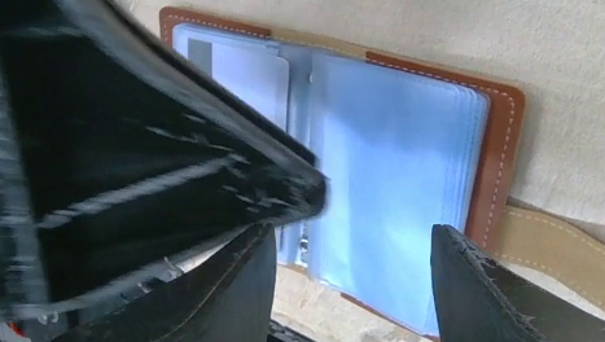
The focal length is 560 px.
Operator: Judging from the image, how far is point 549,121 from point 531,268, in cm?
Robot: around 5.2 cm
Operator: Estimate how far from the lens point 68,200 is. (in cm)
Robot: around 13.2 cm
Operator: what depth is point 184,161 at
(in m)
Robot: around 0.145 m
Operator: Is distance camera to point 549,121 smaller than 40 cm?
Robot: yes
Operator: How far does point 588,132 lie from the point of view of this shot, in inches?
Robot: around 6.5 in
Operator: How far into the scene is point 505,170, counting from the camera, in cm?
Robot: around 17.7 cm
